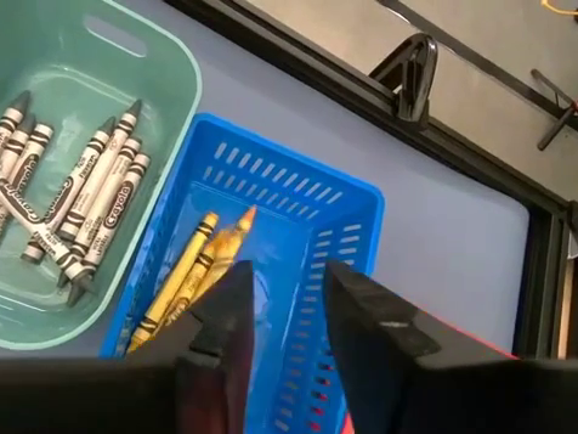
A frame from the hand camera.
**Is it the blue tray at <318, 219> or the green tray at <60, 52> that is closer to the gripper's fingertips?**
the blue tray

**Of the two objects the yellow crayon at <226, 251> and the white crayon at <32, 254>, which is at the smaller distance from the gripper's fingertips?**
the yellow crayon

